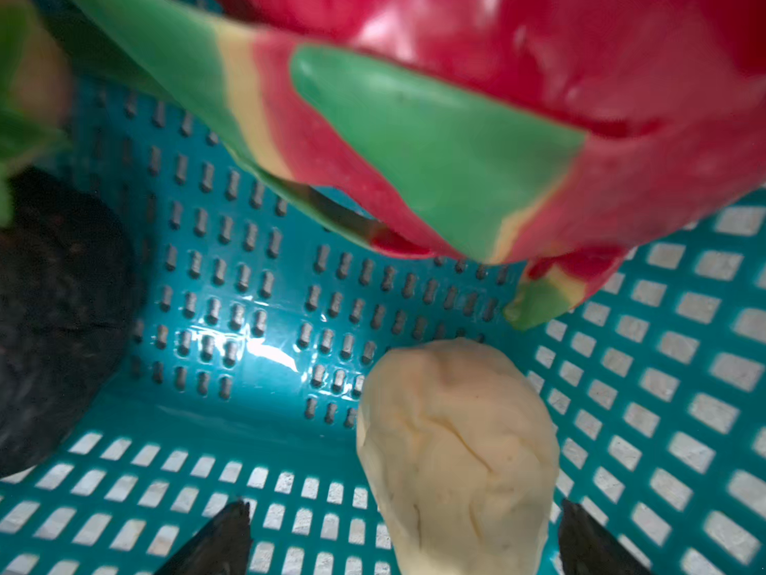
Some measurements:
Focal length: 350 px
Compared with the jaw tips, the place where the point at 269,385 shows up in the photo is higher.
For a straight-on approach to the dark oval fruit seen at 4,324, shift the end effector 10.2 centimetres left and 4.7 centimetres up.
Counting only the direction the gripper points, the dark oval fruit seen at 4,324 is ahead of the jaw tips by 1.4 centimetres.
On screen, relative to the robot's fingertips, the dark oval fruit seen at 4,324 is higher.
